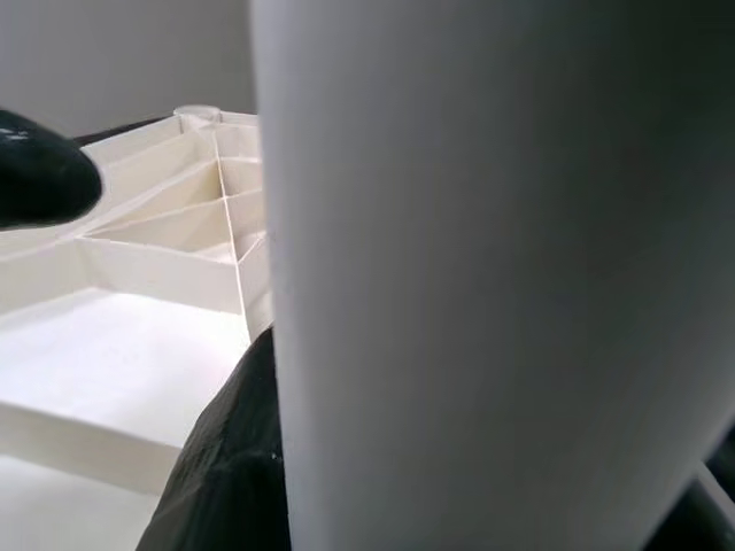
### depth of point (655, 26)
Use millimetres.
About 43 millimetres from the camera.

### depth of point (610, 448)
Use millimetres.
About 61 millimetres from the camera.

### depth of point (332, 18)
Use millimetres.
About 44 millimetres from the camera.

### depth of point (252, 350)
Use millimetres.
About 81 millimetres from the camera.

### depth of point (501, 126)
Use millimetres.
About 46 millimetres from the camera.

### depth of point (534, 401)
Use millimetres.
About 57 millimetres from the camera.

